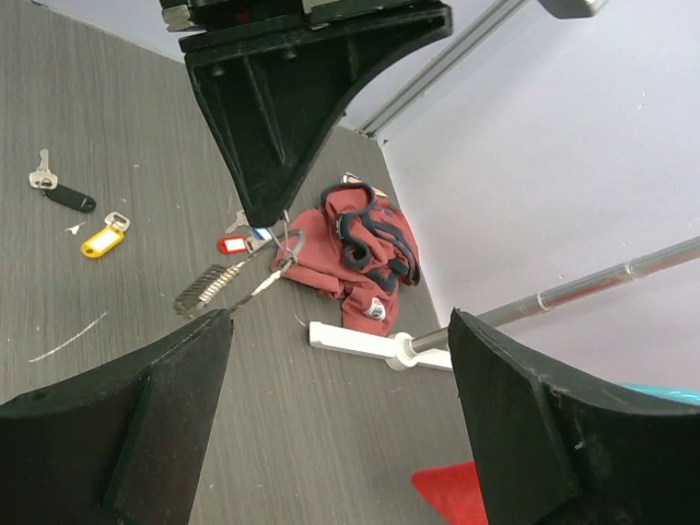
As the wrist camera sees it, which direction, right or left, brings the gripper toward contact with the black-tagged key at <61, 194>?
left
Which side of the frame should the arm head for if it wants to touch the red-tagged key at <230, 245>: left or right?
left
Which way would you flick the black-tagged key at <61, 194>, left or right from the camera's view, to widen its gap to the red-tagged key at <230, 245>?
left
